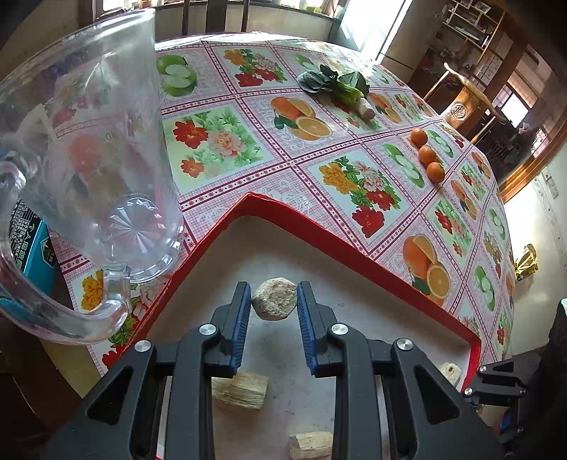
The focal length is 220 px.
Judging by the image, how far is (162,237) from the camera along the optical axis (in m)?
0.129

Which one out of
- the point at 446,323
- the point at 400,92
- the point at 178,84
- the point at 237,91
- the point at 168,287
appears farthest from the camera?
the point at 400,92

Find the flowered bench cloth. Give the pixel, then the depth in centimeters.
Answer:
(220,142), 20.9 centimeters

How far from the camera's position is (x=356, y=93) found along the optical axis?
0.291 meters

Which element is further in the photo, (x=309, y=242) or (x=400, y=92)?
(x=400, y=92)

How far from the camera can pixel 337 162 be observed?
0.769ft

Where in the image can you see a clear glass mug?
[91,170]

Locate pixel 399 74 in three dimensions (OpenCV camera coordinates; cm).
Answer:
(104.6, -129.6, 121.7)

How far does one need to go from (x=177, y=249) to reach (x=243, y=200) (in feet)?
0.187

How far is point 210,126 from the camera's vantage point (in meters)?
0.213

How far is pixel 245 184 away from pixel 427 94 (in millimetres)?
1299

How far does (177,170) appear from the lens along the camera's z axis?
0.606ft

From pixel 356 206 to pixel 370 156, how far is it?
0.099m

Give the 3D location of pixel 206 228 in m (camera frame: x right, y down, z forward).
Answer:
(-0.052, -0.003, 0.168)

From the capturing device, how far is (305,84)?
291 millimetres

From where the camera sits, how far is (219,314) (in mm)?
93

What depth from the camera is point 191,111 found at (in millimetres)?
209

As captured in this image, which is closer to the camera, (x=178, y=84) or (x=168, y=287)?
(x=168, y=287)

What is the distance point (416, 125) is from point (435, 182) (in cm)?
21.2
